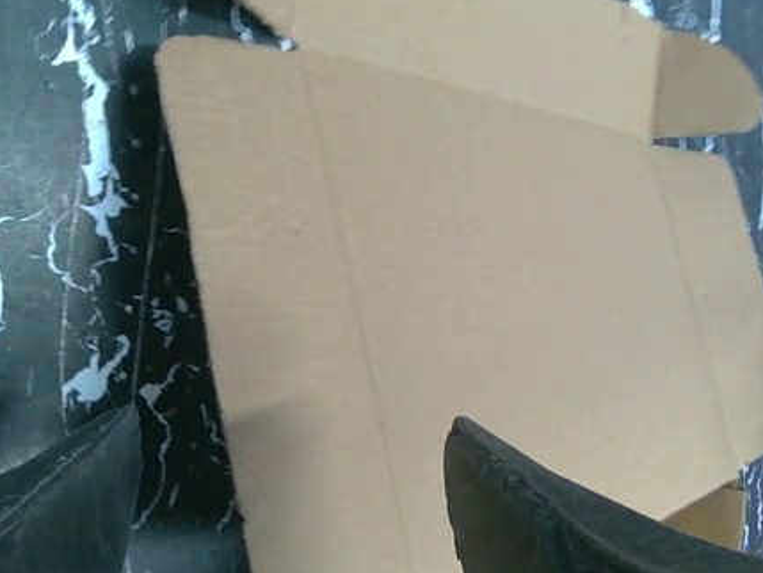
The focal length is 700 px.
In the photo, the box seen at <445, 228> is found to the right of the gripper.
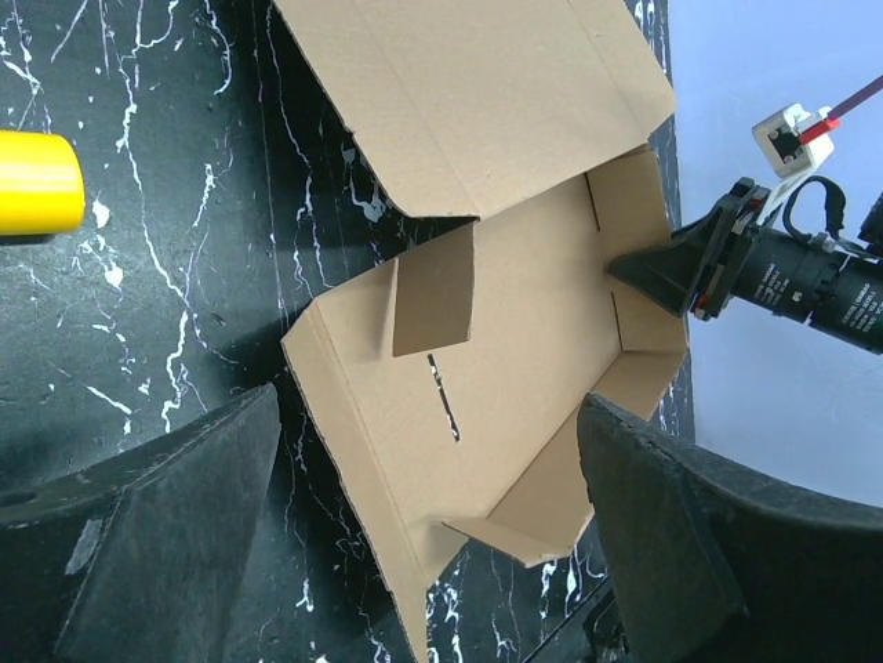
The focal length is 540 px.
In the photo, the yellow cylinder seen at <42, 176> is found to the left of the gripper.
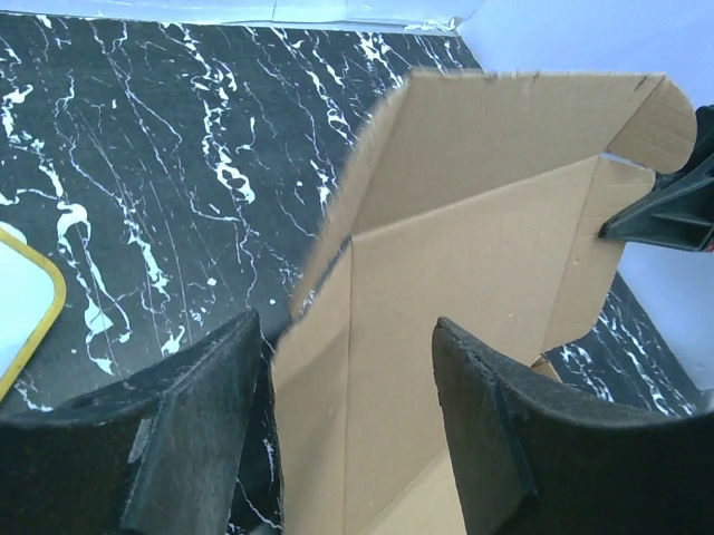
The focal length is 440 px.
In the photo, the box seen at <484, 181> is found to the right of the gripper.
